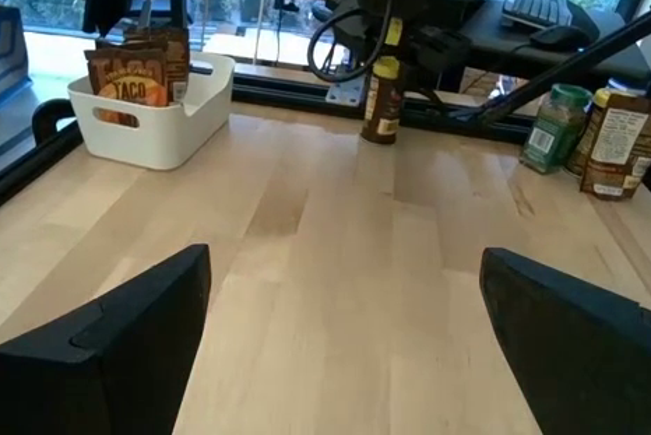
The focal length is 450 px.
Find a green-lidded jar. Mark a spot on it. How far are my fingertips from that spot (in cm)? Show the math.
Where the fingertips would meet: at (335, 267), depth ≈ 11.0 cm
Green-lidded jar: at (560, 119), depth ≈ 54.5 cm
Forward = object depth - fingertip depth = 54.5 - 11.0 = 43.5 cm
Right of the fingertips ≈ 31.4 cm
Down from the fingertips ≈ -10.2 cm
Distance = sqrt(forward^2 + right^2 + down^2) = sqrt(43.5^2 + 31.4^2 + (-10.2)^2) = 54.6 cm
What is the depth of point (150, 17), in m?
2.665
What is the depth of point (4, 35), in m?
2.566
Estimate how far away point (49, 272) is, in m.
0.375
